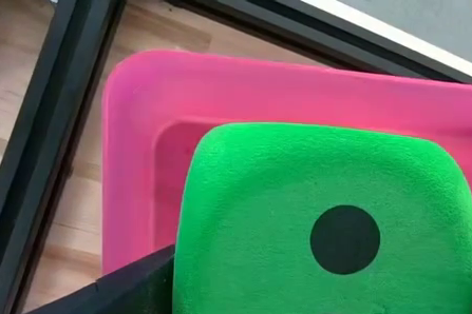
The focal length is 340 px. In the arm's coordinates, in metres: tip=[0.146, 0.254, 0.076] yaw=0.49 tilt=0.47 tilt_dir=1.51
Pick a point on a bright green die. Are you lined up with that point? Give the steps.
Bright green die: at (327, 252)
Going straight down, the gripper lands at: (319, 252)
Offset right in the image ~ -0.007 m (as if seen from straight overhead; perspective puts the point's pixel right of the landing spot)
Offset up in the image ~ 0.004 m
Image right, in the arm's axes = (cos(yaw), sin(yaw)) = (cos(0.49), sin(0.49)) = (0.882, 0.471)
Image up, in the arm's axes = (-sin(yaw), cos(yaw)) = (-0.471, 0.882)
Move = offset right * image right + offset up * image up = -0.007 * (0.882, 0.471) + 0.004 * (-0.471, 0.882) = (-0.008, 0.000) m
Goal = tip + move = (0.146, 0.254) + (-0.008, 0.000) = (0.138, 0.254) m
Length of the move = sqrt((-0.008)**2 + 0.000**2) = 0.008 m
Lined up (within 0.02 m)? 0.008 < 0.02, so yes
